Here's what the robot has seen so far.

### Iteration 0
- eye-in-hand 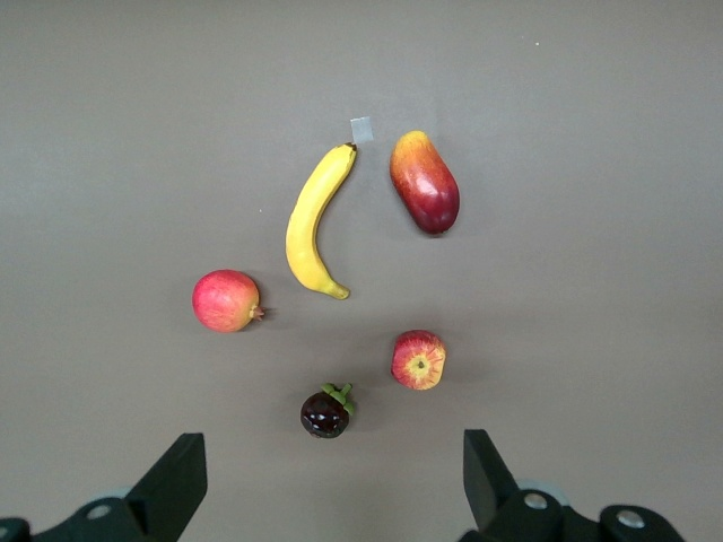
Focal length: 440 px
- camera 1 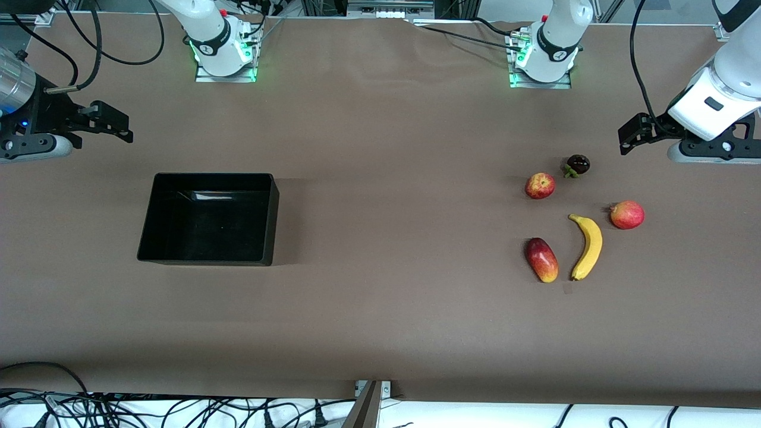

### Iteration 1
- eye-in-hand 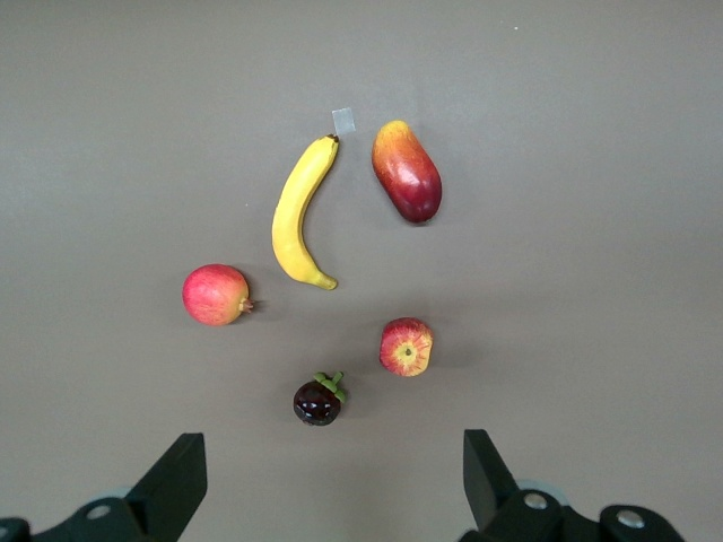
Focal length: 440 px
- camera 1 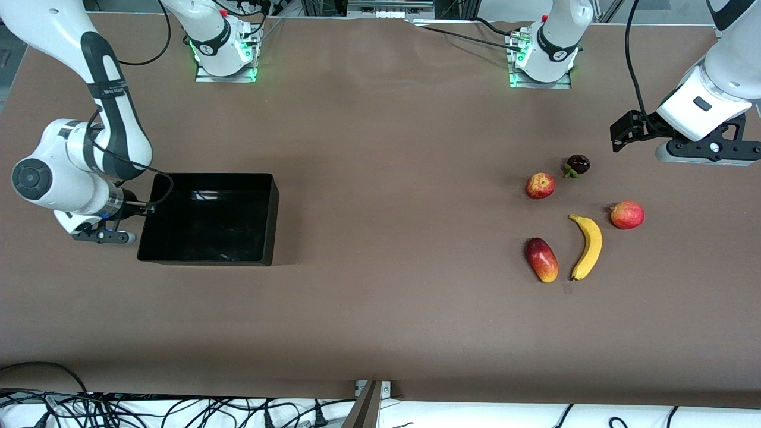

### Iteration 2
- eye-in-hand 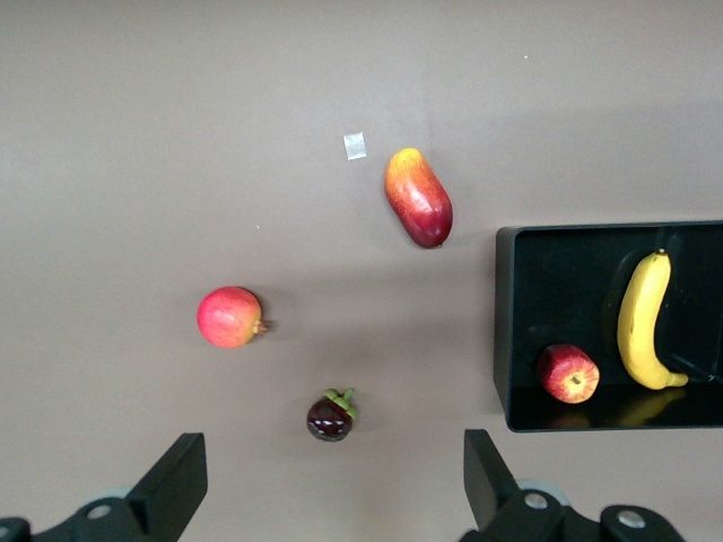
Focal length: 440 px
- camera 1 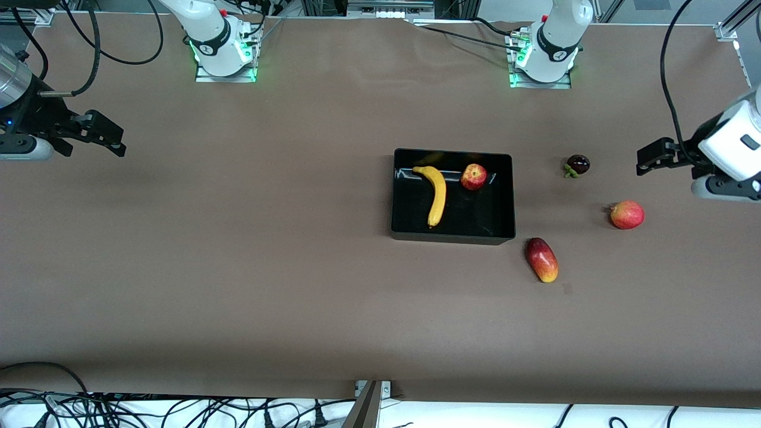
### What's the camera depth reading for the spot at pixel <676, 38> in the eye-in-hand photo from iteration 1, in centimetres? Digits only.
49.7

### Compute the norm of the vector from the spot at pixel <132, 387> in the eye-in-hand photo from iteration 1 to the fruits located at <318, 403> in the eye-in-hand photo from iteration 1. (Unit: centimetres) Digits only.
28.1

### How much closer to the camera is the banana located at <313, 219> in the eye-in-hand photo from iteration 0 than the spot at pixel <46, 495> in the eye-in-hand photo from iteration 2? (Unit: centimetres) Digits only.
14.3

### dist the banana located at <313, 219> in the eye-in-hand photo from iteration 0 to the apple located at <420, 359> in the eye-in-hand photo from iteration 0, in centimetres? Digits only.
20.7

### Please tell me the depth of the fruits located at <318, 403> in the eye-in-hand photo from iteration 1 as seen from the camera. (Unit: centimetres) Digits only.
55.0

